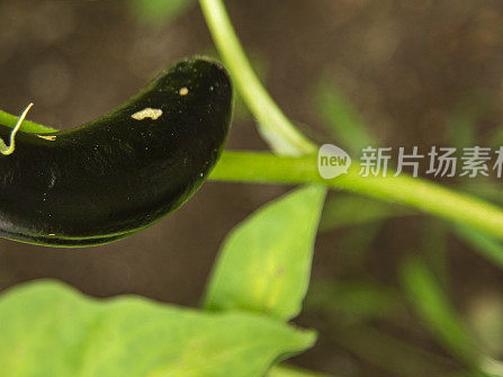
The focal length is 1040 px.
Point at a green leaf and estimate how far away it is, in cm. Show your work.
Pixel: (269, 257)
Edges: (233, 308), (319, 186)
Size in pixels = sqrt((319 - 233)**2 + (308 - 186)**2) = 149 px
Physical size ~ 5.7 cm
Distance from the camera = focal length * physical size / size in pixels = 1040 * 5.7 / 149 = 39.8 cm
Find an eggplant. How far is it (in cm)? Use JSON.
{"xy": [101, 167], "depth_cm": 29.9}
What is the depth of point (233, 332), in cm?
37.8
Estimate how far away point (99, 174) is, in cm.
29.8
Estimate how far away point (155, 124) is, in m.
0.313
